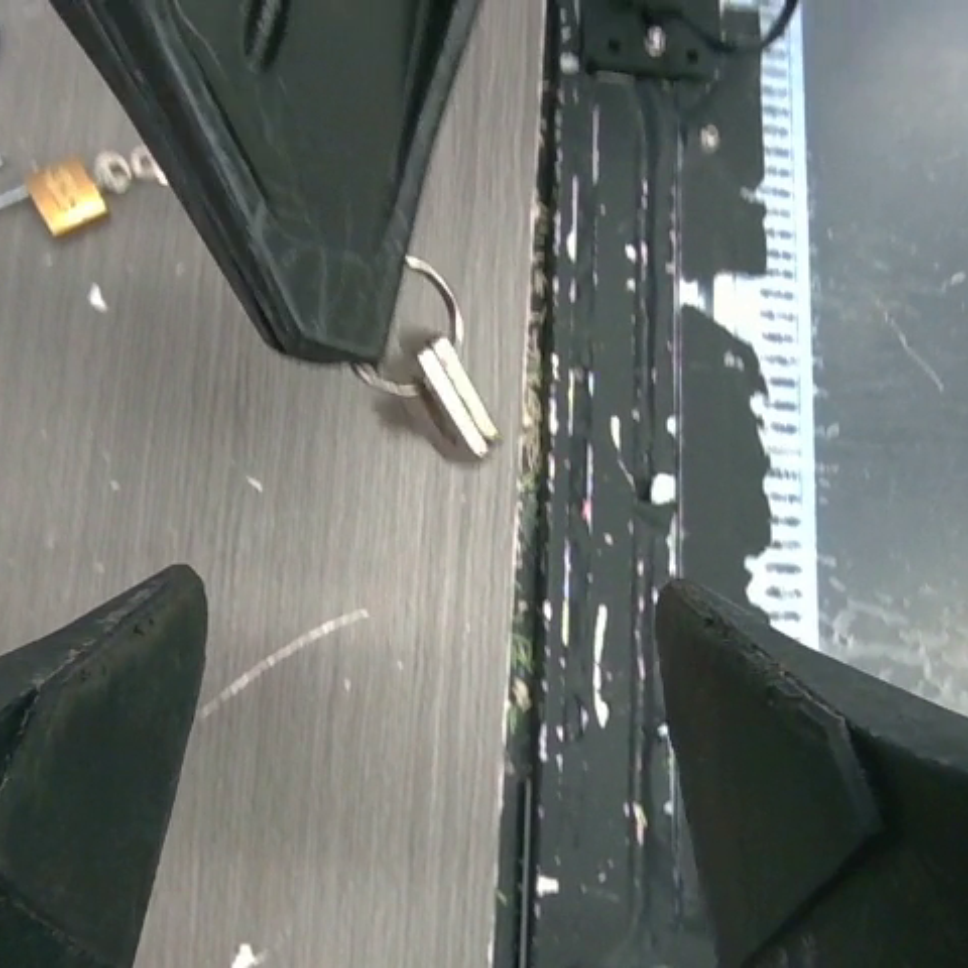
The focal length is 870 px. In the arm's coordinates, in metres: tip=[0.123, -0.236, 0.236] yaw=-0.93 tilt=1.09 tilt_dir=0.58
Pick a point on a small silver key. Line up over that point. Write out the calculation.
Small silver key: pixel (448, 388)
Where the gripper would land: (373, 645)
Gap right in the picture ≈ 0.031 m
Gap up in the picture ≈ 0.112 m
Picture right, in the arm's axes = (cos(yaw), sin(yaw)) = (cos(-0.93), sin(-0.93)) = (0.598, -0.802)
Picture up, in the arm's axes = (-sin(yaw), cos(yaw)) = (0.802, 0.598)
Move = gap right · picture right + gap up · picture up = 0.031 · (0.598, -0.802) + 0.112 · (0.802, 0.598) = (0.108, 0.042) m
Target = tip + move = (0.123, -0.236) + (0.108, 0.042) = (0.231, -0.194) m
Distance to move = √(0.108² + 0.042²) = 0.116 m
Lined up already (within 0.02 m)? 0.116 ≥ 0.02, so no
